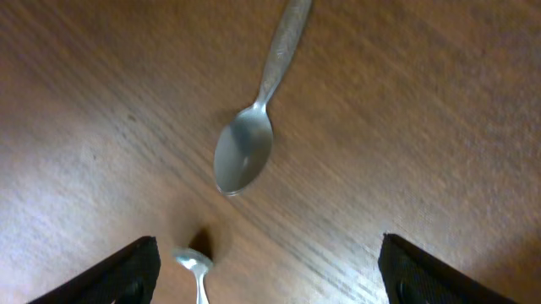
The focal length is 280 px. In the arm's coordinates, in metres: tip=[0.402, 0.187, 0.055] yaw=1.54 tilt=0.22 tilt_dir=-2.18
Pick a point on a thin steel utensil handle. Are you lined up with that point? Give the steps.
Thin steel utensil handle: at (296, 13)
Going straight down, the gripper lands at: (290, 175)
Error right in the picture ≈ 0.000 m
Error up in the picture ≈ 0.082 m
Picture right, in the arm's axes = (cos(yaw), sin(yaw)) = (cos(1.54), sin(1.54)) = (0.031, 1.000)
Picture up, in the arm's axes = (-sin(yaw), cos(yaw)) = (-1.000, 0.031)
Move = error right × picture right + error up × picture up = 0.000 × (0.031, 1.000) + 0.082 × (-1.000, 0.031) = (-0.082, 0.003) m
Target = tip + move = (0.402, 0.187) + (-0.082, 0.003) = (0.320, 0.190) m
Distance to move = √((-0.082)² + 0.003²) = 0.082 m
Lined up (within 0.02 m)? 0.082 ≥ 0.02, so no
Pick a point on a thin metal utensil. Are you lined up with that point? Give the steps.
Thin metal utensil: at (245, 142)
Going straight down, the gripper lands at: (290, 175)
Error right in the picture ≈ -0.026 m
Error up in the picture ≈ 0.018 m
Picture right, in the arm's axes = (cos(yaw), sin(yaw)) = (cos(1.54), sin(1.54)) = (0.031, 1.000)
Picture up, in the arm's axes = (-sin(yaw), cos(yaw)) = (-1.000, 0.031)
Move = error right × picture right + error up × picture up = -0.026 × (0.031, 1.000) + 0.018 × (-1.000, 0.031) = (-0.019, -0.025) m
Target = tip + move = (0.402, 0.187) + (-0.019, -0.025) = (0.383, 0.162) m
Distance to move = √((-0.019)² + (-0.025)²) = 0.031 m
Lined up (within 0.02 m)? 0.031 ≥ 0.02, so no
